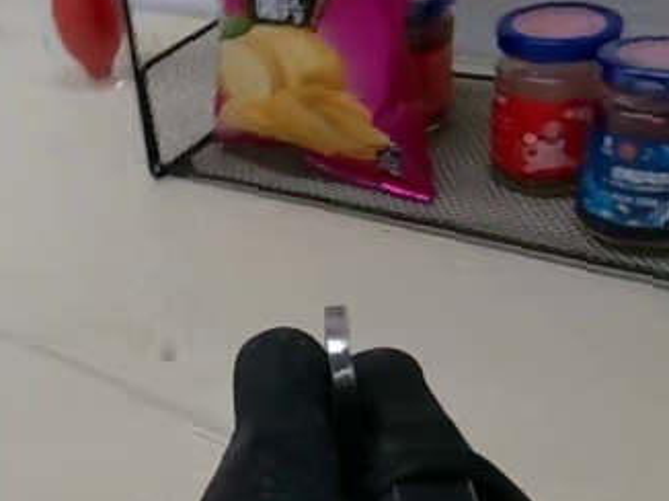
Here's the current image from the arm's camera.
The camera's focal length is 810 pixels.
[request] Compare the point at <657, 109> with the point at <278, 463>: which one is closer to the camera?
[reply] Should be the point at <278, 463>.
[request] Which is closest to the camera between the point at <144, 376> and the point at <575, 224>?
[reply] Closer: the point at <144, 376>
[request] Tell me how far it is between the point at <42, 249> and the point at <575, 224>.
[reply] My estimate is 0.270 m.
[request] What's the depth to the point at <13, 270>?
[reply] Somewhere near 0.398 m.
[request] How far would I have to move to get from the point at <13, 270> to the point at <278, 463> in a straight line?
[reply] About 0.364 m apart.
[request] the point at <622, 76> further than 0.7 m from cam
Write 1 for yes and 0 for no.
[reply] 0
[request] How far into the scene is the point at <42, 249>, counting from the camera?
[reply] 0.415 m.
